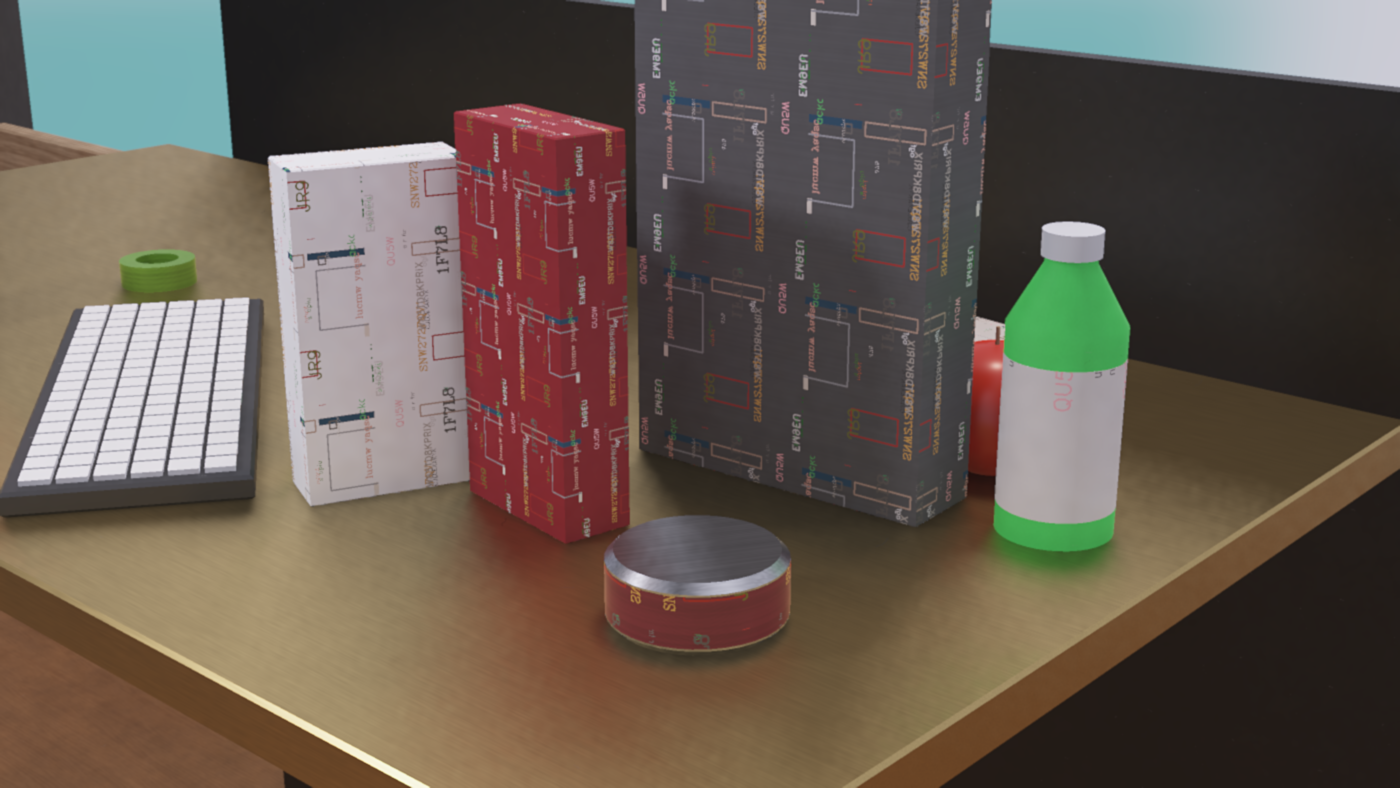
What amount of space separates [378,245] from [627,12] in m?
0.672

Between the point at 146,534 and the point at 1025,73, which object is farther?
the point at 1025,73

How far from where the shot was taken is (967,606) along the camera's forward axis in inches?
33.44

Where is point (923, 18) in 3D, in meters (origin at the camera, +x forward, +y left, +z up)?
(0.859, -0.106, 0.177)

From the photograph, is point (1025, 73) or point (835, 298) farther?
point (1025, 73)

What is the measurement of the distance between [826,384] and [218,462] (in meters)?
0.330

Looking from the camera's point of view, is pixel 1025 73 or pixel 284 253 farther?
pixel 1025 73

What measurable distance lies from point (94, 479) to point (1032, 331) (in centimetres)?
49.4

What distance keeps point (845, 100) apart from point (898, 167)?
0.043 m

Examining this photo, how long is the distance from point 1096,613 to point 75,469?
53.6 centimetres

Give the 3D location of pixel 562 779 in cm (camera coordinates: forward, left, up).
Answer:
(70.2, 5.3, -14.9)

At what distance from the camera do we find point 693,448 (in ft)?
3.345

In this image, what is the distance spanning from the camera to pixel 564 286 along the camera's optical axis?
2.872 feet

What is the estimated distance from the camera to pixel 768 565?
2.651 ft

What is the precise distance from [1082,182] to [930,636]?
572 mm

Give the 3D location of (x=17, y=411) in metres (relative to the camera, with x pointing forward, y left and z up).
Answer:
(1.109, 0.416, -0.011)

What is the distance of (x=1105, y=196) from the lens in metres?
1.290

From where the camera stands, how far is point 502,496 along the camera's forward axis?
958 millimetres

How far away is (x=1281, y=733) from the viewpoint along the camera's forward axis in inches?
51.18

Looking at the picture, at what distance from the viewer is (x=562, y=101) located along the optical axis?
1632 mm

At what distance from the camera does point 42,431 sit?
1026 mm
